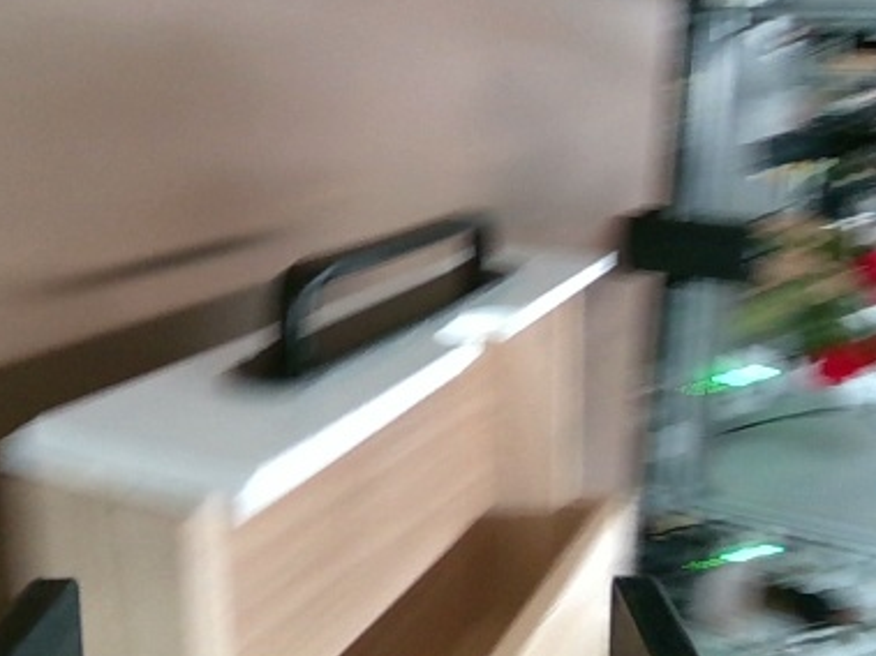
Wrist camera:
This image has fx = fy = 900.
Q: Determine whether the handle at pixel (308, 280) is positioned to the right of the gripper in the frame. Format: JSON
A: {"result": false}
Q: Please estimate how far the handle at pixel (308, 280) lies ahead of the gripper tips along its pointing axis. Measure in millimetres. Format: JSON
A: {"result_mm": 179}
